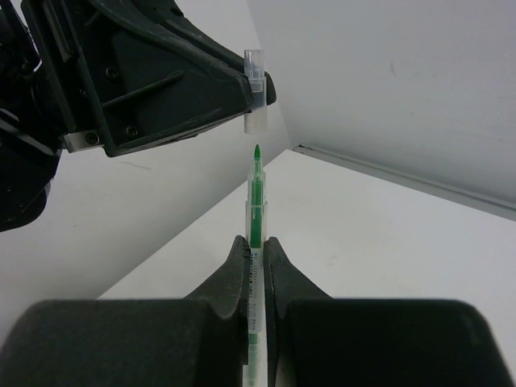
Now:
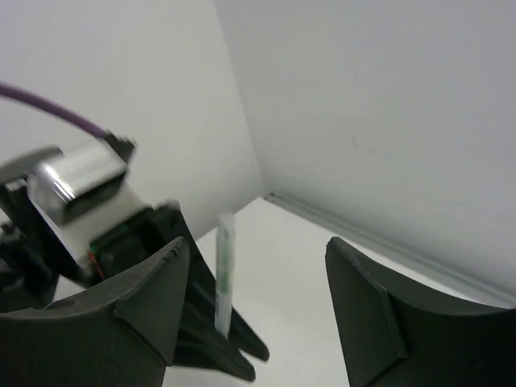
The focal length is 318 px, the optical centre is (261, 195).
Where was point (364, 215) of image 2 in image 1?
[405, 155]
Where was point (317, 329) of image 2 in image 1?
[365, 273]
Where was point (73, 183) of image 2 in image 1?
moved
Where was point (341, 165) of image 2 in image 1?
[378, 100]
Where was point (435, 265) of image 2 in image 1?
[494, 200]
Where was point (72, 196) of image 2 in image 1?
moved
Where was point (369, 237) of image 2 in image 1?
[413, 178]
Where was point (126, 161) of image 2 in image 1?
moved
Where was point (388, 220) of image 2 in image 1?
[434, 157]
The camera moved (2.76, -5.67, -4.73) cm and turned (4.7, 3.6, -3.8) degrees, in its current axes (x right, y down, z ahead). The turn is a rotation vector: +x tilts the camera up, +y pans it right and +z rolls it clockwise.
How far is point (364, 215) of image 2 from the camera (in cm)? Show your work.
Same point in image 1: (405, 155)
Lens distortion: small
Corrected for the turn = (405, 155) rotated by (-4.7, -3.6, 3.8) degrees = (382, 191)
Shift in y = 191 - 215 = -24 px
Pixels from centre = 191 - 195 = -4 px
Depth = (focal length · move down - pixels from centre · move ahead) / shift = (318 · (-5.67) - (-4) · (-4.73)) / (-24) = (-1803.06 - 18.92) / (-24) = -1821.98 / (-24) = 75.9 cm
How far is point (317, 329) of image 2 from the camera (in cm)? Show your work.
Same point in image 1: (365, 273)
Lens distortion: small
Corrected for the turn = (365, 273) rotated by (-4.7, -3.6, 3.8) degrees = (339, 306)
Shift in y = 306 - 329 = -23 px
Pixels from centre = 306 - 195 = 111 px
Depth = (focal length · move down - pixels from centre · move ahead) / shift = (318 · (-5.67) - 111 · (-4.73)) / (-23) = (-1803.06 - (-525.03)) / (-23) = -1278.03 / (-23) = 55.6 cm
